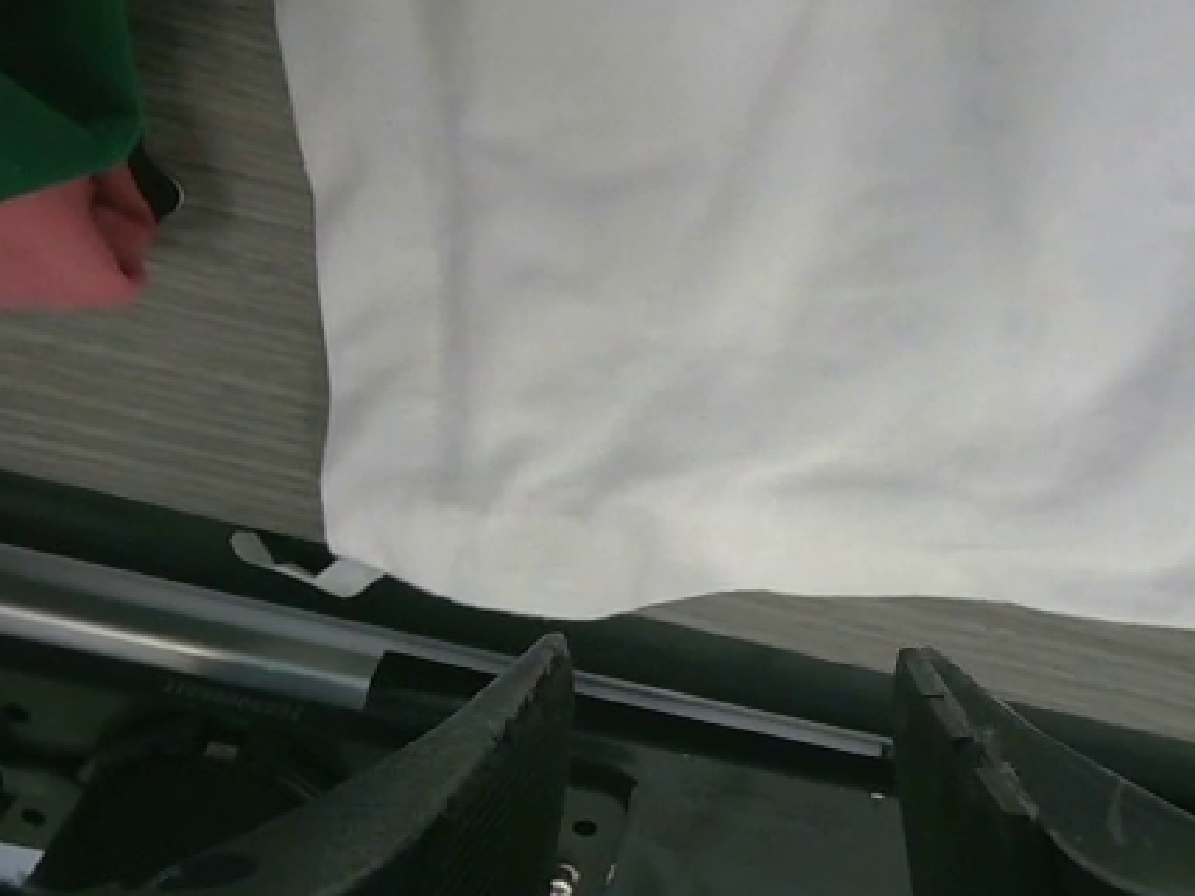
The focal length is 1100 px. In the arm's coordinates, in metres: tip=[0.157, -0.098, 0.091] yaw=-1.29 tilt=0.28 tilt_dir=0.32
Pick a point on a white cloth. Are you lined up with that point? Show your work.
White cloth: at (1107, 238)
Where the gripper would land: (747, 394)
Gap right in the image ≈ 0.065 m
Gap up in the image ≈ 0.033 m
Image right, in the arm's axes = (cos(yaw), sin(yaw)) = (cos(-1.29), sin(-1.29)) = (0.277, -0.961)
Image up, in the arm's axes = (-sin(yaw), cos(yaw)) = (0.961, 0.277)
Move = gap right × image right + gap up × image up = 0.065 × (0.277, -0.961) + 0.033 × (0.961, 0.277) = (0.050, -0.053) m
New position = tip + move = (0.157, -0.098) + (0.050, -0.053) = (0.207, -0.151) m
Distance to move = √(0.050² + (-0.053)²) = 0.073 m
Lined up (within 0.02 m)? 0.073 ≥ 0.02, so no
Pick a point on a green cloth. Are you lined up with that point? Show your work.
Green cloth: at (1, 71)
Where the gripper would land: (747, 394)
Gap right in the image ≈ -0.095 m
Gap up in the image ≈ 0.070 m
Image right, in the arm's axes = (cos(yaw), sin(yaw)) = (cos(-1.29), sin(-1.29)) = (0.277, -0.961)
Image up, in the arm's axes = (-sin(yaw), cos(yaw)) = (0.961, 0.277)
Move = gap right × image right + gap up × image up = -0.095 × (0.277, -0.961) + 0.070 × (0.961, 0.277) = (0.041, 0.111) m
New position = tip + move = (0.157, -0.098) + (0.041, 0.111) = (0.198, 0.013) m
Distance to move = √(0.041² + 0.111²) = 0.118 m
Lined up (within 0.02 m)? 0.118 ≥ 0.02, so no
